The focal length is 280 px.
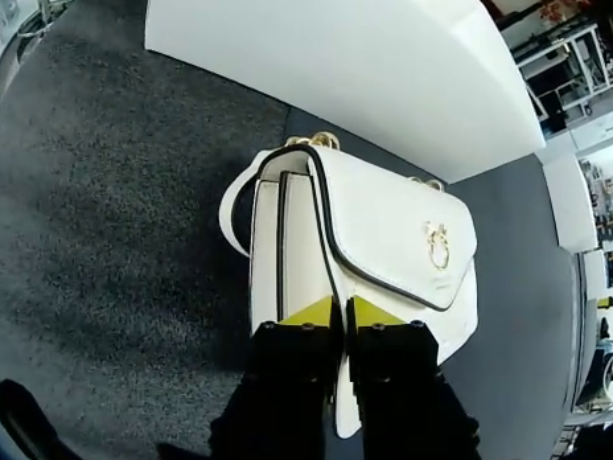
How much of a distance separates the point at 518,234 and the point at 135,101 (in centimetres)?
64.4

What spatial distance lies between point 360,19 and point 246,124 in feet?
0.40

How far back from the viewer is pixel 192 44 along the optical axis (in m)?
0.17

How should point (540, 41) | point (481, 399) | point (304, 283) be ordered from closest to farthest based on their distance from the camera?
point (304, 283), point (481, 399), point (540, 41)

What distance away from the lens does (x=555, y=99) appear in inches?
90.88

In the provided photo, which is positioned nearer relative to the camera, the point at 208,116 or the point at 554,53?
the point at 208,116

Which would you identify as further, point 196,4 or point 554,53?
point 554,53

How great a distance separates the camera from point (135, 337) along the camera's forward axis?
0.478 feet

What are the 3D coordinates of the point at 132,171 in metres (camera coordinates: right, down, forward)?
(-0.122, -0.037, 0.165)

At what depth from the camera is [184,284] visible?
170 millimetres

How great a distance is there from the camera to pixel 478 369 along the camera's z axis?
303 millimetres

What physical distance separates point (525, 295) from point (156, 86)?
0.66 m

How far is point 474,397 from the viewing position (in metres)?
0.29

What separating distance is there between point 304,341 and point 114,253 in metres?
0.14

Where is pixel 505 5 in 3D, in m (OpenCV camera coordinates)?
(2.386, -2.737, 1.927)

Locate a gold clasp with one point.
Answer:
(437, 245)

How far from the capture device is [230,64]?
0.19 metres

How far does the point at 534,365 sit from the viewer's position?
0.41 metres
